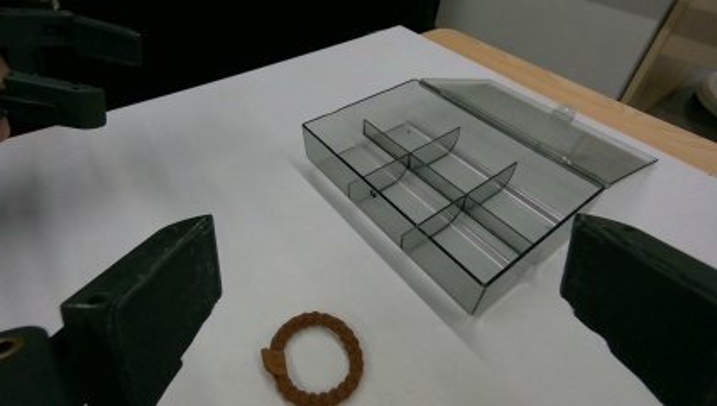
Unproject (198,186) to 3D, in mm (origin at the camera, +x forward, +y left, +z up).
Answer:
(304, 132, 13)

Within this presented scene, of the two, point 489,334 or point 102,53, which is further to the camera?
point 102,53

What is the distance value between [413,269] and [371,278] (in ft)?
0.095

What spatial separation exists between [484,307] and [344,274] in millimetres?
89

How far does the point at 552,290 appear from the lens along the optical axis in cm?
23.4

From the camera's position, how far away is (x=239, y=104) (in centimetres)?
39.3

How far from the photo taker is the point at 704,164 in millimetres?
345

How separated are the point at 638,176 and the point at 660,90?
150.0 cm

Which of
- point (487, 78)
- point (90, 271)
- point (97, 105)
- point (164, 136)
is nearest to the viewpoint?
point (97, 105)

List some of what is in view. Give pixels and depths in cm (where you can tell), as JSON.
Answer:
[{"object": "ring", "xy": [311, 354]}, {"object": "box", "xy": [457, 193], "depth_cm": 27.0}]

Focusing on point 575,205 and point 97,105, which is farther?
point 575,205

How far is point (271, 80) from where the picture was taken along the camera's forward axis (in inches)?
16.92

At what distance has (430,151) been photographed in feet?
1.009

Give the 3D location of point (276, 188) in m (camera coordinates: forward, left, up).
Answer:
(0.301, 0.067, 0.011)

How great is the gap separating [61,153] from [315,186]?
242mm

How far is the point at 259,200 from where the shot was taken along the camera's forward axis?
29.2 centimetres

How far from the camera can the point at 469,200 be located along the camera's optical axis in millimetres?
261

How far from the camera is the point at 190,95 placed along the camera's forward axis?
0.406 m
